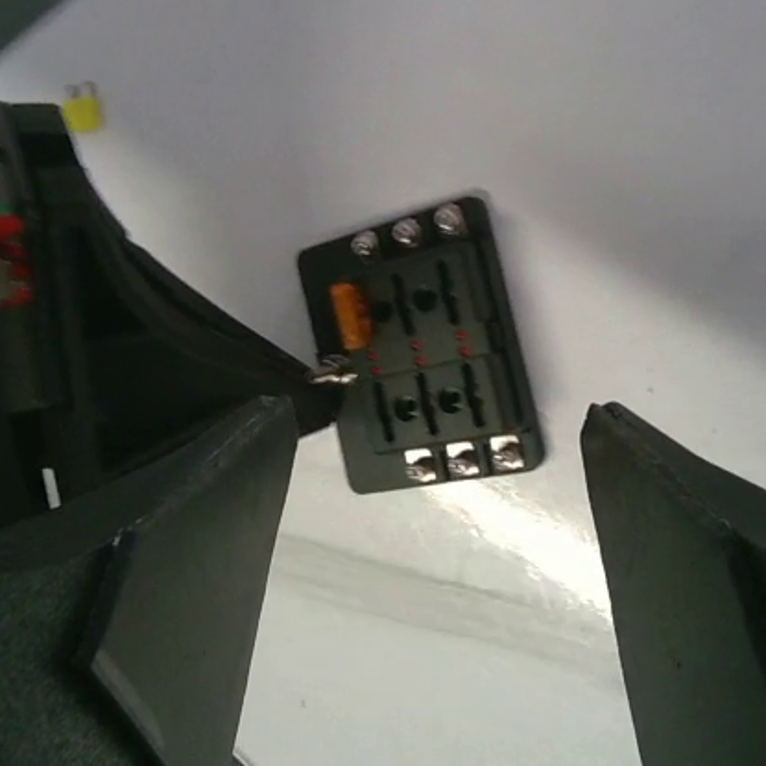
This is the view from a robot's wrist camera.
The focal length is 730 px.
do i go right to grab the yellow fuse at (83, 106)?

Nope.

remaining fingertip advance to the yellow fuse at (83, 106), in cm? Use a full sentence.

Looking down the gripper's axis, the fingertips are behind the yellow fuse at (83, 106) by 17.2 centimetres.

